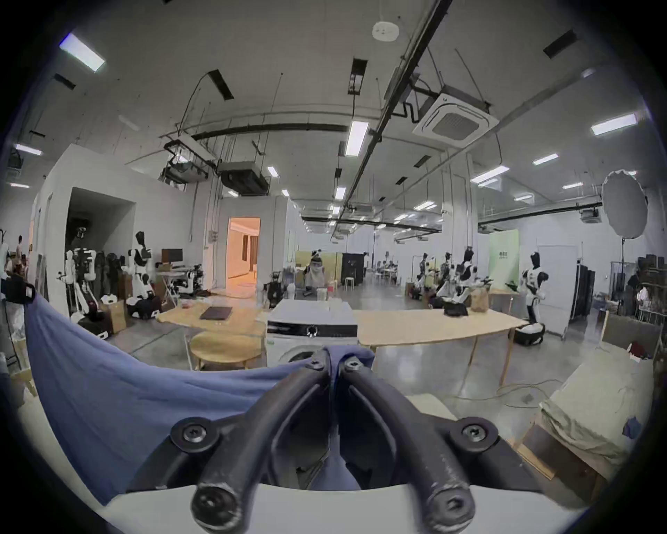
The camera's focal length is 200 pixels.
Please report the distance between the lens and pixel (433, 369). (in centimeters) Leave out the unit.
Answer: 200.2
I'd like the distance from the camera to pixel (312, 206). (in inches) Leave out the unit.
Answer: 357.2
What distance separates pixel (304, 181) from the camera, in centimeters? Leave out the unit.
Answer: 894.1
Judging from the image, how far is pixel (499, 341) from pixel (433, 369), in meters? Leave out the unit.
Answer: 1.693
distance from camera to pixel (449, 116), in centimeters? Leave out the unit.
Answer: 188.9
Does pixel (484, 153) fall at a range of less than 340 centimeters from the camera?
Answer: no
